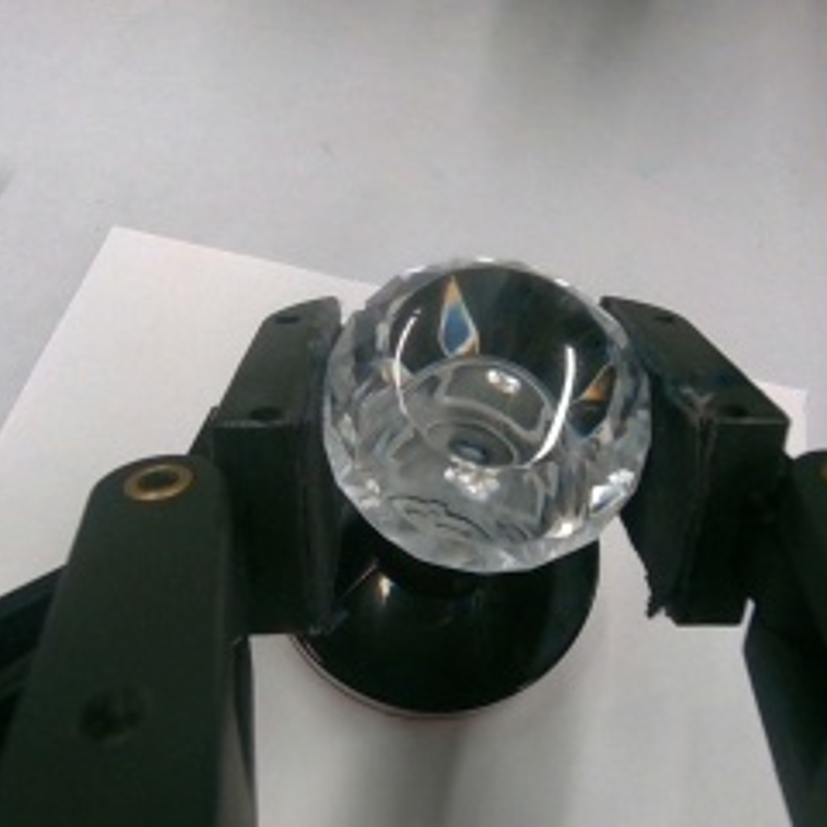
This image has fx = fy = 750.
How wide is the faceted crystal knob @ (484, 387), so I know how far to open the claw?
36 mm

